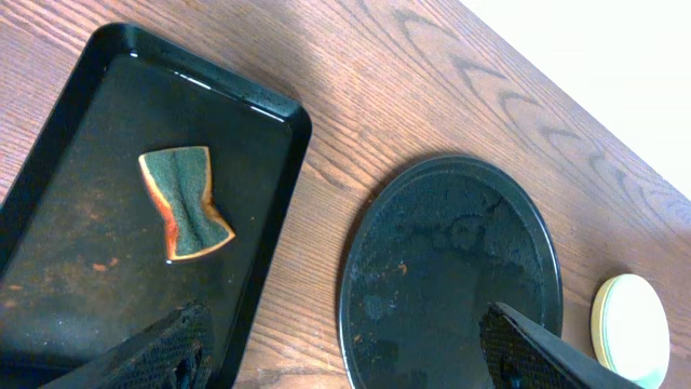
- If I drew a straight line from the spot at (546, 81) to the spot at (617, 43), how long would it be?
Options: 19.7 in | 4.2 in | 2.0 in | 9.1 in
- 4.2 in
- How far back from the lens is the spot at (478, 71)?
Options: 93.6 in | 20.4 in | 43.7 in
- 20.4 in
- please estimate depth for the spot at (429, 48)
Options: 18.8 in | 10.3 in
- 18.8 in
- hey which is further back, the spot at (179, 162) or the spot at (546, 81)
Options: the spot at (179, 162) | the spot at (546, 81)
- the spot at (546, 81)
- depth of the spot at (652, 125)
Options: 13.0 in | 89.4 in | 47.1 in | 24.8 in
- 24.8 in
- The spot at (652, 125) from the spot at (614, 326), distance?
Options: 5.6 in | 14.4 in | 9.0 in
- 14.4 in
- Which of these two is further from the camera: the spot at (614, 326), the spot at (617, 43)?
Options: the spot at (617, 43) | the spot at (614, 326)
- the spot at (614, 326)
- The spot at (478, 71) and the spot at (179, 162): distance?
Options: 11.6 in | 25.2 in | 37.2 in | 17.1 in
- 17.1 in
